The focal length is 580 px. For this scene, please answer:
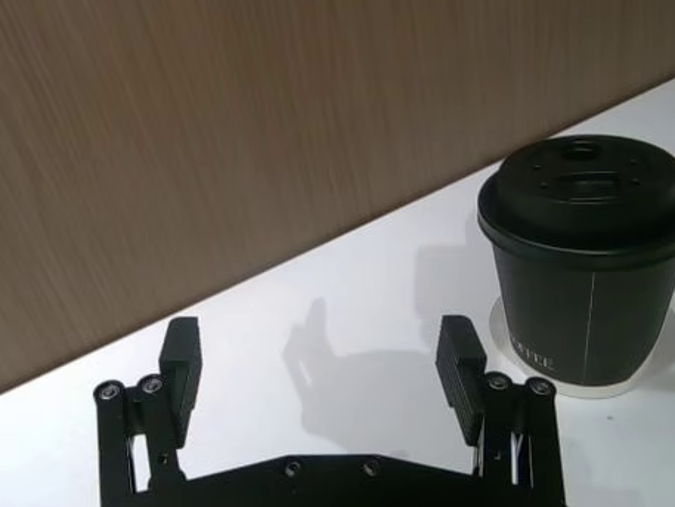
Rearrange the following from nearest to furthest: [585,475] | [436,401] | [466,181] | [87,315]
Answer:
[585,475] < [436,401] < [87,315] < [466,181]

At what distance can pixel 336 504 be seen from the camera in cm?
11.6

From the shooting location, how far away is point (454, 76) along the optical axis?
0.435 m

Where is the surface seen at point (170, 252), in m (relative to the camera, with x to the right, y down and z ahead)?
(-0.110, -0.001, 0.379)

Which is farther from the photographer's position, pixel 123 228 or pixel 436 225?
pixel 436 225

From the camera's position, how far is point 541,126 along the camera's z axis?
0.509 metres

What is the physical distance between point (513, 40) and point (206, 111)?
0.825 feet

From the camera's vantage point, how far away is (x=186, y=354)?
165mm

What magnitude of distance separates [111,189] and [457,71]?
0.865ft

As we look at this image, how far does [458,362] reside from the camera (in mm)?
168

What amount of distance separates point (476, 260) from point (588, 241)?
15.7 cm

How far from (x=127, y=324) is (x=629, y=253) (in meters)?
0.302

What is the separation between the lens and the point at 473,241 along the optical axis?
1.332 ft

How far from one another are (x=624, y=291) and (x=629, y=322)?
0.070 feet

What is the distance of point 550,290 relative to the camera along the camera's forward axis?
0.815 feet

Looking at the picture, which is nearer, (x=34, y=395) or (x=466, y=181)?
(x=34, y=395)

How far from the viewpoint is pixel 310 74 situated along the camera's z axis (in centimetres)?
37.4

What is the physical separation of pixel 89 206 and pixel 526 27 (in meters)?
0.349

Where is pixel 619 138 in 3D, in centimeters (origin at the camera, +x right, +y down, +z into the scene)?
(12.8, -5.3, 26.8)

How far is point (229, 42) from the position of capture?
337 millimetres

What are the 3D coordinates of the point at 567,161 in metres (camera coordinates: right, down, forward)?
(0.101, -0.041, 0.261)

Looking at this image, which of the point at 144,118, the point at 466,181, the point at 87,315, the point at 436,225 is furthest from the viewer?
the point at 466,181

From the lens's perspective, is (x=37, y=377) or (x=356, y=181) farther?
(x=356, y=181)
